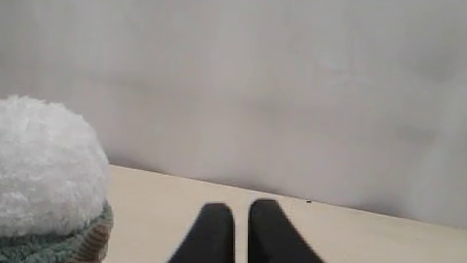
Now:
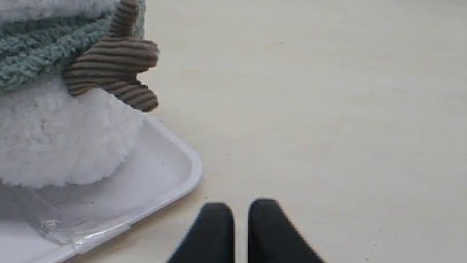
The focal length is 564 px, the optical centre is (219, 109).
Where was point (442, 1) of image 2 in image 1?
[387, 221]
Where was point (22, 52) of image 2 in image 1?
out of view
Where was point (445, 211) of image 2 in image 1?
out of view
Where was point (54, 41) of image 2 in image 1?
[23, 259]
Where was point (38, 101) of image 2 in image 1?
out of view
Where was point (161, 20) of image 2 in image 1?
[123, 219]
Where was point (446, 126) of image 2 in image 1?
out of view
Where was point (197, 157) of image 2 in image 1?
out of view
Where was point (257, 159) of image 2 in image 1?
out of view
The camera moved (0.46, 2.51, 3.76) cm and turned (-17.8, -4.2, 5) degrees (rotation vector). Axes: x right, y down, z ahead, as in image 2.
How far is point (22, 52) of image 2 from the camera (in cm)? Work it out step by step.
Same point in image 1: out of view, so can't triangulate
Depth by eye ≈ 29.4 cm
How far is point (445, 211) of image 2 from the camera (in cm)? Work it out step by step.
Same point in image 1: out of view, so can't triangulate
Depth by eye ≈ 38.9 cm
